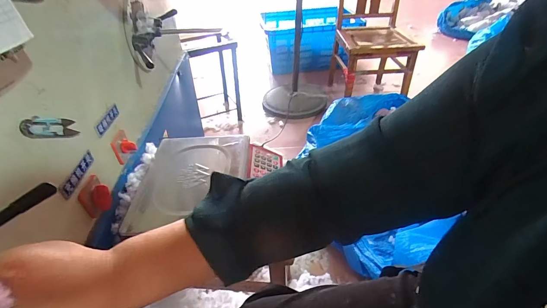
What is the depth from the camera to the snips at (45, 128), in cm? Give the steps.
Edges: (20, 131), (79, 131)
Real size parallel to the image plane: about 9.1 cm
Size in pixels = 79 - 20 = 59 px
Focal length: about 300 px
Distance = focal length * real size / size in pixels = 300 * 9.1 / 59 = 46.3 cm
